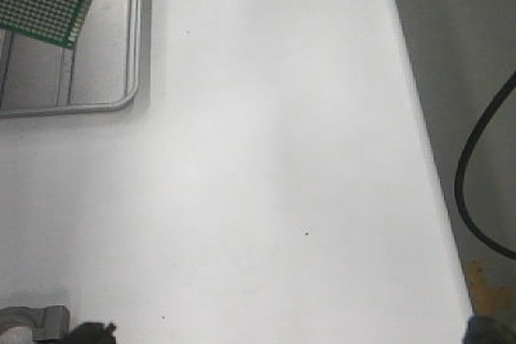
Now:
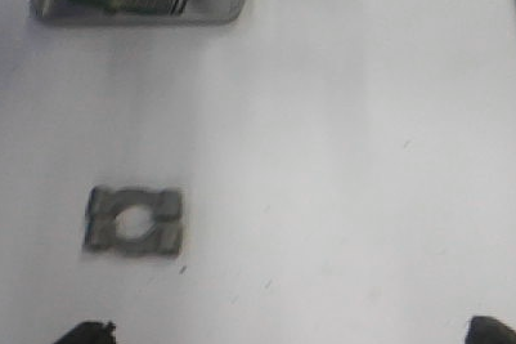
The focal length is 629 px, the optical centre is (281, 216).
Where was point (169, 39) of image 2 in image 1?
[57, 133]
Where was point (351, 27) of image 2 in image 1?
[251, 113]
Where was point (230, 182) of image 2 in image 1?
[125, 291]
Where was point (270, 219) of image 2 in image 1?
[169, 332]
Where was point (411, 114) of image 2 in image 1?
[314, 205]
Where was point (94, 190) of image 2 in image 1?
out of view
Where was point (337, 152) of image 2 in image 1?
[239, 251]
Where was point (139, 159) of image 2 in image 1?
[23, 270]
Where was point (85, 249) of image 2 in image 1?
out of view
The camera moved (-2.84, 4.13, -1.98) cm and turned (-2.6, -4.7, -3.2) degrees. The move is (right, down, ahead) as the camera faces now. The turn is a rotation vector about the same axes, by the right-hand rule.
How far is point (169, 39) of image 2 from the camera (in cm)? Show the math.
In image 1: (57, 133)
Lens distortion: small
Corrected for the turn = (57, 133) rotated by (2.6, 4.7, 3.2) degrees = (118, 95)
Disparity in y = 95 - 39 = 56 px
Pixels from centre = 95 - 216 = -121 px
Depth = (focal length * move down - pixels from centre * move ahead) / disparity = (629 * 4.13 - (-121) * (-1.98)) / 56 = (2597.77 - 239.58) / 56 = 2358.19 / 56 = 42.1 cm
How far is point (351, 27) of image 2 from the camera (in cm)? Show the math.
In image 1: (251, 113)
Lens distortion: small
Corrected for the turn = (251, 113) rotated by (2.6, 4.7, 3.2) degrees = (309, 83)
Disparity in y = 83 - 27 = 56 px
Pixels from centre = 83 - 216 = -133 px
Depth = (focal length * move down - pixels from centre * move ahead) / disparity = (629 * 4.13 - (-133) * (-1.98)) / 56 = (2597.77 - 263.34) / 56 = 2334.43 / 56 = 41.7 cm
